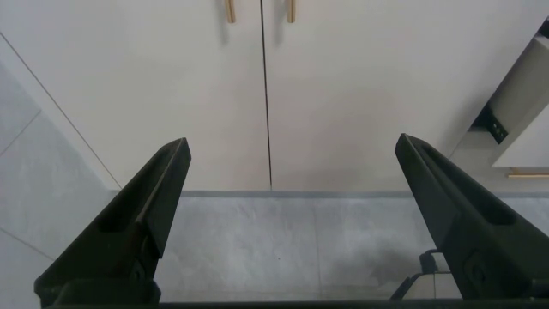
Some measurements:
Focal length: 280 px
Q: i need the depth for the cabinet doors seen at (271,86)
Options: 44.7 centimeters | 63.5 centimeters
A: 44.7 centimeters
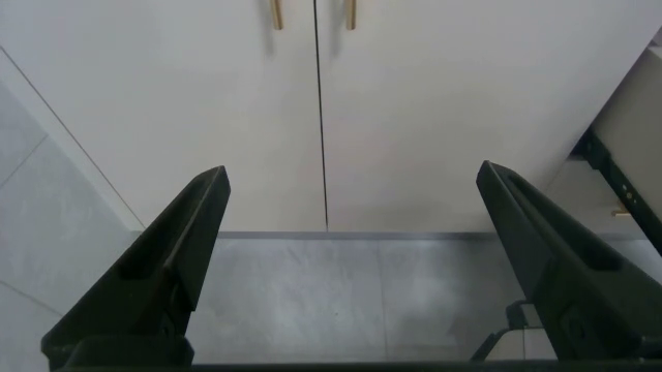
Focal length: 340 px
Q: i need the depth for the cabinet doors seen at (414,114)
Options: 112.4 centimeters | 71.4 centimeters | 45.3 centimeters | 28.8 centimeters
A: 45.3 centimeters
